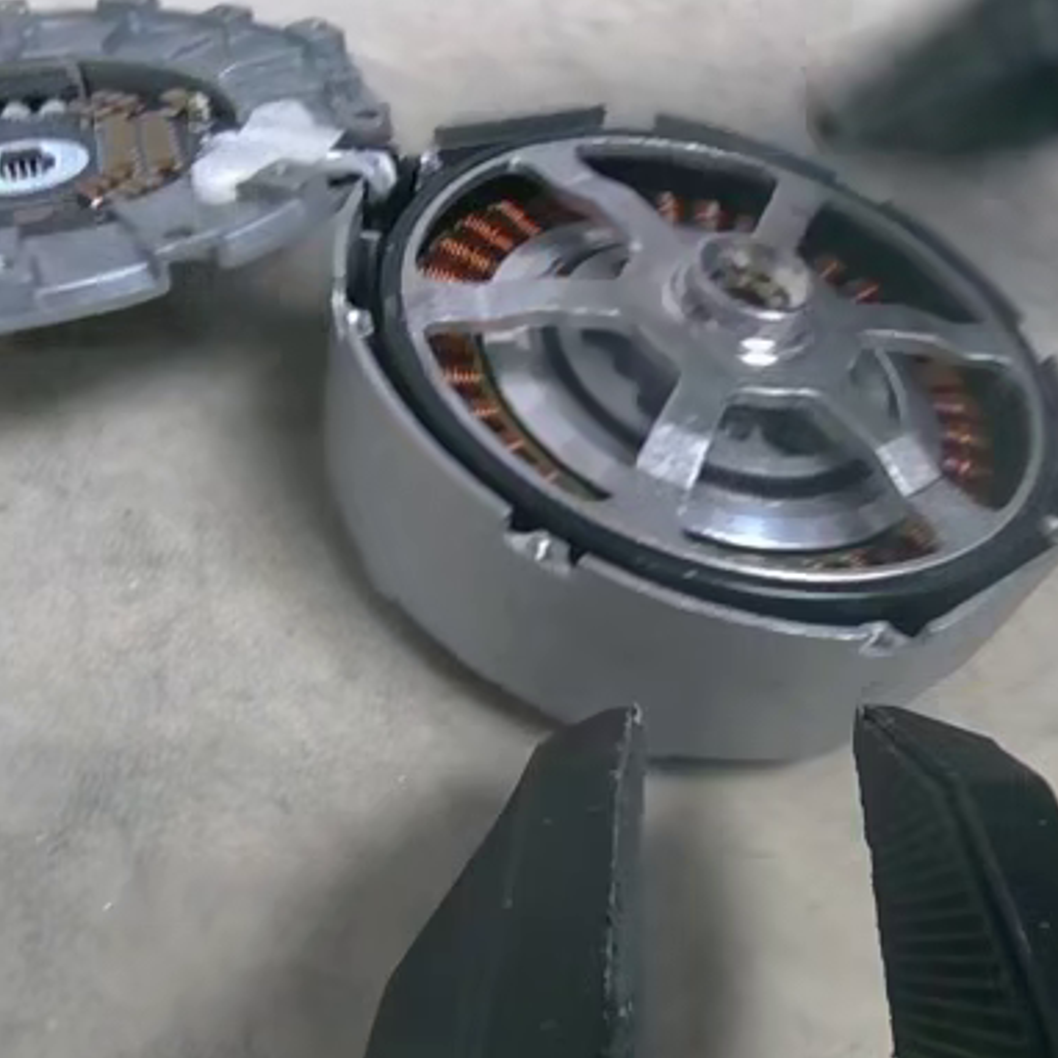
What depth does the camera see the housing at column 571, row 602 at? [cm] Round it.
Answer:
10 cm.
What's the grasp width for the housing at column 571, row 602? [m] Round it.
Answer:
0.08 m.
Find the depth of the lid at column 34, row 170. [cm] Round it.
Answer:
13 cm.
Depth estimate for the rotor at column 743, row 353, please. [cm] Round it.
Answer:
12 cm.
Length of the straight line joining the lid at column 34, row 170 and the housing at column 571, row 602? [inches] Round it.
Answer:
3 in.
